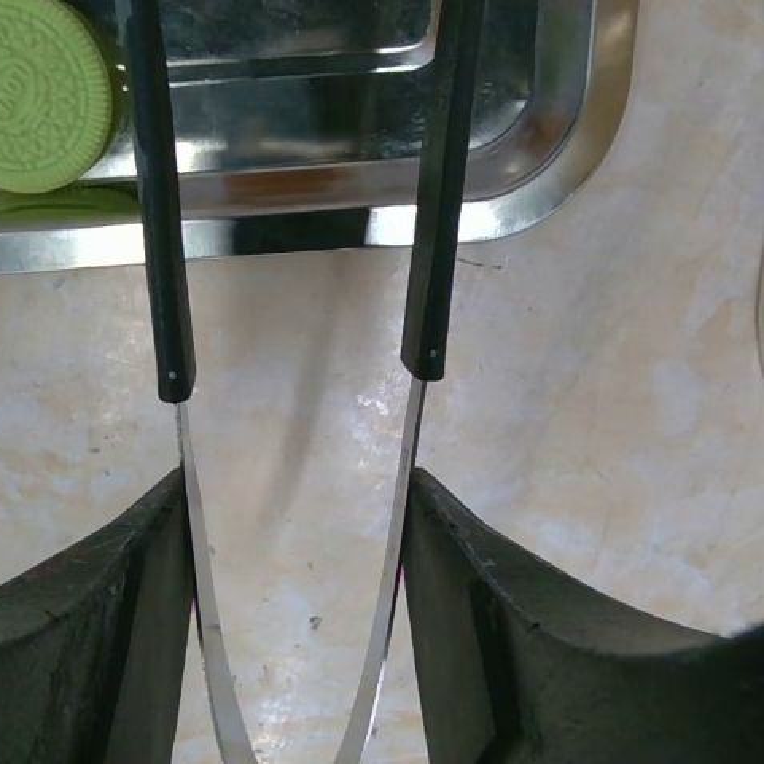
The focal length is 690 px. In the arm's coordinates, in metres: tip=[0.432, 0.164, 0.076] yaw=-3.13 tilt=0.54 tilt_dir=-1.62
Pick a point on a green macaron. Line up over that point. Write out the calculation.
Green macaron: pixel (8, 70)
Going straight down, the gripper lands at: (298, 398)
Gap right in the picture ≈ -0.065 m
Gap up in the picture ≈ 0.084 m
Picture right, in the arm's axes = (cos(yaw), sin(yaw)) = (cos(-3.13), sin(-3.13)) = (-1.000, -0.012)
Picture up, in the arm's axes = (-sin(yaw), cos(yaw)) = (0.012, -1.000)
Move = gap right * picture right + gap up * picture up = -0.065 * (-1.000, -0.012) + 0.084 * (0.012, -1.000) = (0.066, -0.083) m
Goal = tip + move = (0.432, 0.164) + (0.066, -0.083) = (0.498, 0.081) m
Distance to move = sqrt(0.066^2 + (-0.083)^2) = 0.106 m
Lined up before moving (within 0.02 m)? 0.106 >= 0.02, so no
